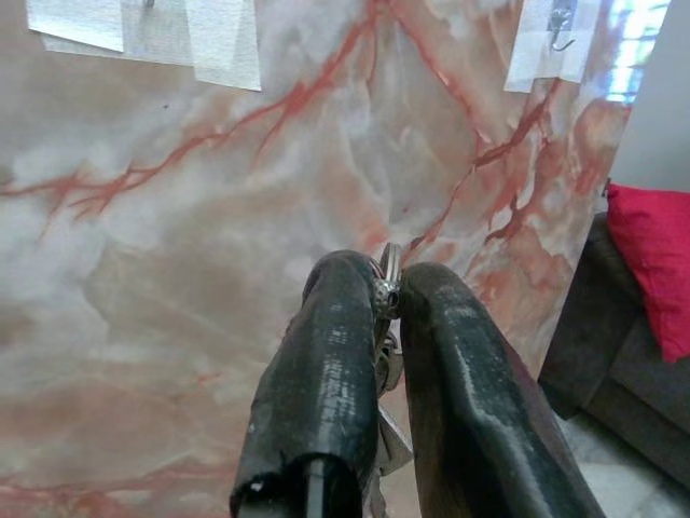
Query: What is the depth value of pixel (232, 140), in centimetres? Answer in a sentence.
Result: Seen from the camera, pixel (232, 140) lies at a depth of 22.8 cm.
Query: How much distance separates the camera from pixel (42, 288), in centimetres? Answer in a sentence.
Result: The distance from the camera to pixel (42, 288) is 20.6 cm.
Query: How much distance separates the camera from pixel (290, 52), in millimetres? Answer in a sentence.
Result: Pixel (290, 52) appears at a camera distance of 226 mm.
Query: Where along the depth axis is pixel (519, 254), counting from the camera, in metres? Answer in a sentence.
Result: The depth of pixel (519, 254) is 0.450 m.
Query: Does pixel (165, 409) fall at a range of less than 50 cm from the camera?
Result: Yep.
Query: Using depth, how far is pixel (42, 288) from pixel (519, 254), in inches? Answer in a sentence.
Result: The distance of pixel (42, 288) from pixel (519, 254) is about 16.0 in.
